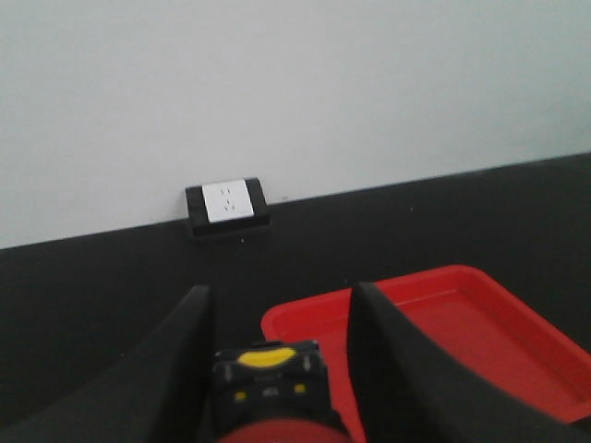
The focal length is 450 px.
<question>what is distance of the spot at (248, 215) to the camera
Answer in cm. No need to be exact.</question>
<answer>85 centimetres</answer>
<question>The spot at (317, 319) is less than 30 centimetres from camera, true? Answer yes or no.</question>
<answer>no</answer>
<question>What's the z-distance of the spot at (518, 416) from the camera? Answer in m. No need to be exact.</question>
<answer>0.06 metres</answer>
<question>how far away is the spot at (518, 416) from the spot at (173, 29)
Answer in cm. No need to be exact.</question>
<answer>80 centimetres</answer>
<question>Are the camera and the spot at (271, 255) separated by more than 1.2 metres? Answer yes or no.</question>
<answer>no</answer>
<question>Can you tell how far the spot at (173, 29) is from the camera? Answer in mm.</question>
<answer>767 millimetres</answer>
